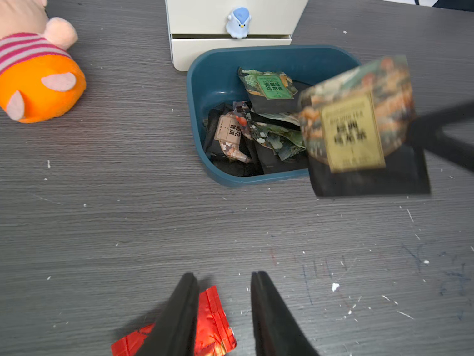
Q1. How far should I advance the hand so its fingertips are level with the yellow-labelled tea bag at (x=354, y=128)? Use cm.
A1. 8.3 cm more.

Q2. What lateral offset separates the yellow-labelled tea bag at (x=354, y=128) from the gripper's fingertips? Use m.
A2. About 0.096 m right, I think.

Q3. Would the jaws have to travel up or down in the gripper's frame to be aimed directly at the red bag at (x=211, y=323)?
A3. Shift down.

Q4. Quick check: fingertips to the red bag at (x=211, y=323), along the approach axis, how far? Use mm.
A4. About 55 mm along the axis.

